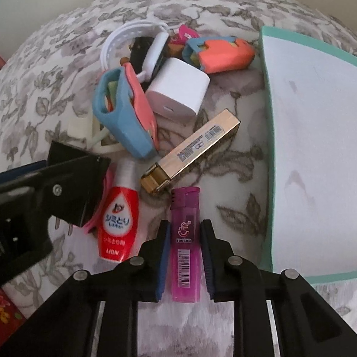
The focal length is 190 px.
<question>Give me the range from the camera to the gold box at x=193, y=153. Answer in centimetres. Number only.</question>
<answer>12.2</answer>
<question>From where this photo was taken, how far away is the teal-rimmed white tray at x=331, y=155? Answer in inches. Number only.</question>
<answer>4.8</answer>
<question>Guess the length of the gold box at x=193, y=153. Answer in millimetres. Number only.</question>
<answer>82</answer>
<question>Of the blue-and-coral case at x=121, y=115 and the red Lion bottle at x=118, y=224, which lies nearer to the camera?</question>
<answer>blue-and-coral case</answer>
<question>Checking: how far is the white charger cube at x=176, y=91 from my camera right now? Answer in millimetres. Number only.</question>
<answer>125</answer>
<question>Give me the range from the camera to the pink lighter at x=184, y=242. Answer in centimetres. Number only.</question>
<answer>10.7</answer>
